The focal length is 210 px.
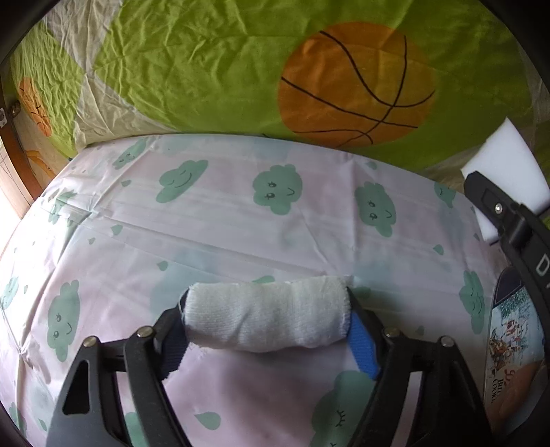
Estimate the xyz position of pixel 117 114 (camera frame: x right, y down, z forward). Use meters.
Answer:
(-0.204, -0.163, 0.193)

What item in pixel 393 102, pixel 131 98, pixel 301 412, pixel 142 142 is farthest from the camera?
pixel 142 142

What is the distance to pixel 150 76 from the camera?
14.8 cm

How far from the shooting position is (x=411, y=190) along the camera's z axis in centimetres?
19.1

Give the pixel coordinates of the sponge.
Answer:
(505, 179)

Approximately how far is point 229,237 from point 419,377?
6.58 inches

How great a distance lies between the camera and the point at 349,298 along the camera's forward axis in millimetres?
96

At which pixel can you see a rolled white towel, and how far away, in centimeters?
(266, 314), 8.6 centimeters

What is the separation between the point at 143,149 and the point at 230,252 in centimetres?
21.2

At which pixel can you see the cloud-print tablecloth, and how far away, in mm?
(222, 224), 157 mm

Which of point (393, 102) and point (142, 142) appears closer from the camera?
point (393, 102)

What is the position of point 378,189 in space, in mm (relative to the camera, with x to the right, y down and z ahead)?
(111, -46, 189)

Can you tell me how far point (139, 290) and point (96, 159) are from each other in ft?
0.863

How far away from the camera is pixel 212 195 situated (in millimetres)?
177

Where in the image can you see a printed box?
(509,347)

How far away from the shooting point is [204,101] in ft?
0.590

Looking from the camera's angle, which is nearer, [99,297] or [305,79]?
[99,297]

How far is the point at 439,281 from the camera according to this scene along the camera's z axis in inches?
5.02

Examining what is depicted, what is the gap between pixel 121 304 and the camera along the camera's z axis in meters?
0.111

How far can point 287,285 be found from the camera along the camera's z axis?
99 millimetres

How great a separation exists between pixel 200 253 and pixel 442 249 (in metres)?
0.210
